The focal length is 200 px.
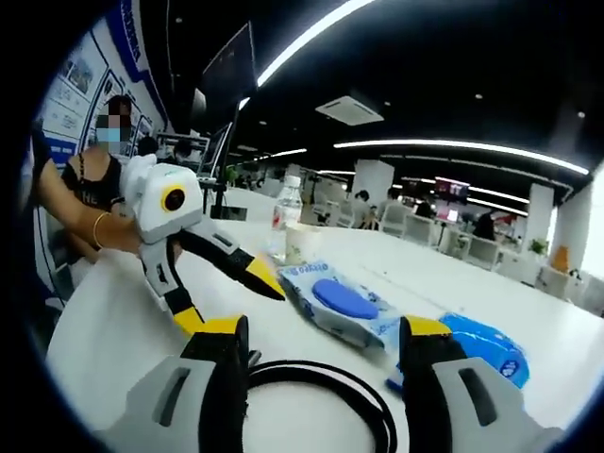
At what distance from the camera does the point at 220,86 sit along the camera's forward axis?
0.719 meters

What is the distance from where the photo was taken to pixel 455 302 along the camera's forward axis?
32.9 cm

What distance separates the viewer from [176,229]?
165 millimetres

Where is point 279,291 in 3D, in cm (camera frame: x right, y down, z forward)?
(-3.9, 6.0, 18.5)

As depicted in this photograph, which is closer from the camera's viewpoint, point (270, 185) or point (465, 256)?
point (465, 256)

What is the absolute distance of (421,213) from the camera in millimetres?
2419

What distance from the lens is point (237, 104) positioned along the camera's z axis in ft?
2.402

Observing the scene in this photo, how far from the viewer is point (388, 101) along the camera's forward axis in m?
2.847

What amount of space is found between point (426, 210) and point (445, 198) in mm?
872

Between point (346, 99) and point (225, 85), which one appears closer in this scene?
point (225, 85)

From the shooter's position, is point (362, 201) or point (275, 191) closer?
point (275, 191)

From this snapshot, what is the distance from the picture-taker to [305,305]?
0.798 ft

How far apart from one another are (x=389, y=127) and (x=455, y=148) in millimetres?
1701

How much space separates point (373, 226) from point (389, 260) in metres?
2.824

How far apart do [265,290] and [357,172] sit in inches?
211.31

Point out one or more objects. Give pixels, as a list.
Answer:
- water bottle (280,222)

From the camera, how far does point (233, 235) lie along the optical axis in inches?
20.81

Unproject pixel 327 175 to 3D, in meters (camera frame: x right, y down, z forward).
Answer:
(0.200, -1.515, 5.483)
